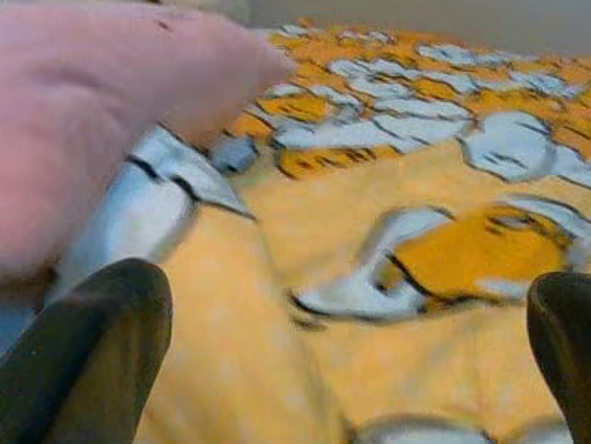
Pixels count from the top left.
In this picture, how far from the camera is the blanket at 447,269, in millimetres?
about 375 millimetres
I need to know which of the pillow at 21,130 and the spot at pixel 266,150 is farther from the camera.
the spot at pixel 266,150
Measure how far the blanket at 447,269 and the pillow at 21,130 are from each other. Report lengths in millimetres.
about 265 millimetres
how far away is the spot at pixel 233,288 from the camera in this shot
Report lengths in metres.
about 0.257 metres
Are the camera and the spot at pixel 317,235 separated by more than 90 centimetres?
no
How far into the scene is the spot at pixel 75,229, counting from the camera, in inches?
about 10.9 inches
